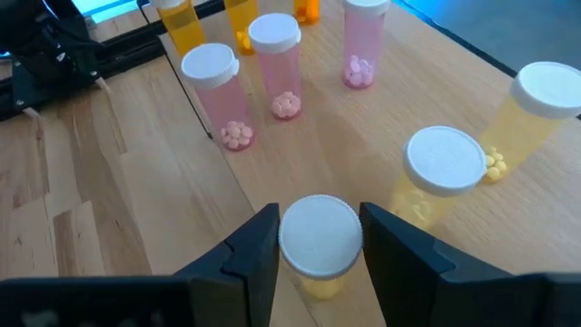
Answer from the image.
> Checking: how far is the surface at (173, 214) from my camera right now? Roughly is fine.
~33 centimetres.
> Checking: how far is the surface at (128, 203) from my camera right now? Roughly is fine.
~34 centimetres.
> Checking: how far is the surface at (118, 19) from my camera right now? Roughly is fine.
~57 centimetres.
